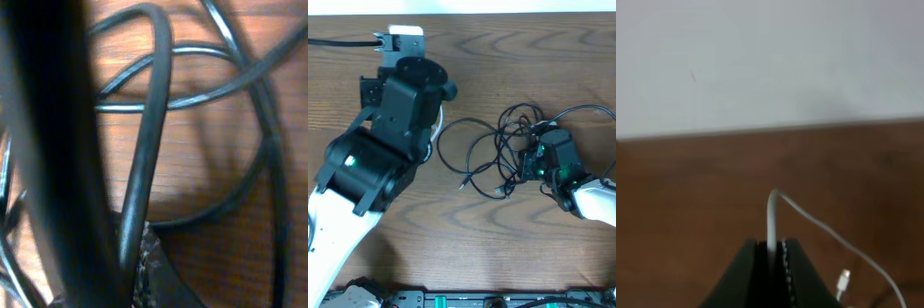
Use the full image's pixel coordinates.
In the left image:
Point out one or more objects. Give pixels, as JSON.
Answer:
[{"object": "black cable", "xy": [151, 111]}]

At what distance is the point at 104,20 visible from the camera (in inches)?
4.63

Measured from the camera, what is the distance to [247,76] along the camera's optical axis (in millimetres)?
97

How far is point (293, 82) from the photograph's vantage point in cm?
9.3

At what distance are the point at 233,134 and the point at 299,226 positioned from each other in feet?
0.110

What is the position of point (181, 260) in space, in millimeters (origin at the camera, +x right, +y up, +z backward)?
(9, -35, -94)

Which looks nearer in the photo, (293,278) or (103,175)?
(293,278)

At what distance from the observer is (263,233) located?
0.088 m

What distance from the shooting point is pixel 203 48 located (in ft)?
0.335

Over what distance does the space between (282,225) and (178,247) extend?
0.032 metres

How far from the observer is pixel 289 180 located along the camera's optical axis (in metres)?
0.089

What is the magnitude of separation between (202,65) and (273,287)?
0.075 m

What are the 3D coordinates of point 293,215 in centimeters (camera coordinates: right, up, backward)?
(4.1, -1.8, -8.7)

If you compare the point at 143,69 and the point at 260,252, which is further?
the point at 143,69

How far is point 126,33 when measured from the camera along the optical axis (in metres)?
0.114

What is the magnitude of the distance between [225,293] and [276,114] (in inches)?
2.29

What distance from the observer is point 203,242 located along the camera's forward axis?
0.093 m
